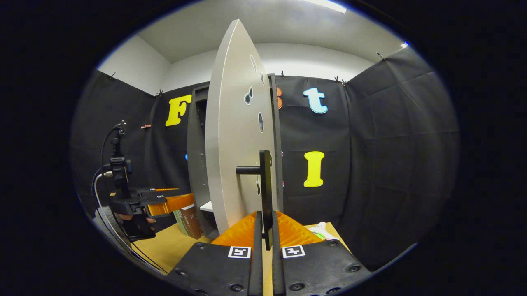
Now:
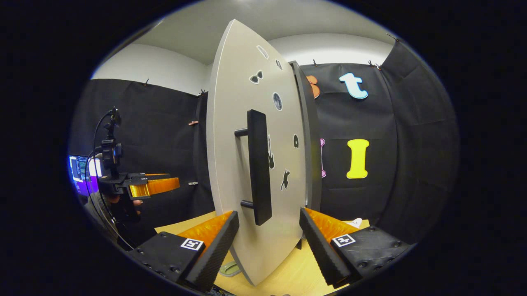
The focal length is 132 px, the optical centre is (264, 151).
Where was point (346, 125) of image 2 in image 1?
[303, 138]
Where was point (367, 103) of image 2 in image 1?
[326, 117]
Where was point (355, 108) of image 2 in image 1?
[313, 122]
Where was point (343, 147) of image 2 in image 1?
[300, 159]
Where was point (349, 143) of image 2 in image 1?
[306, 155]
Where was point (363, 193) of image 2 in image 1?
[320, 199]
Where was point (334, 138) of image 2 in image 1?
[291, 150]
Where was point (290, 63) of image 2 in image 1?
[269, 75]
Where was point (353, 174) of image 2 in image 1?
[309, 183]
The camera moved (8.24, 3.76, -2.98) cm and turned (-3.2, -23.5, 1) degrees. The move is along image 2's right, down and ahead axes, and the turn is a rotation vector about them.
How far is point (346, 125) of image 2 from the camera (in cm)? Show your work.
Match in image 1: (303, 138)
Lens distortion: too large to triangulate
Depth: about 80.8 cm
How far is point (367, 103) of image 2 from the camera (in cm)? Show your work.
Match in image 1: (326, 117)
Lens distortion: too large to triangulate
Depth: about 71.6 cm
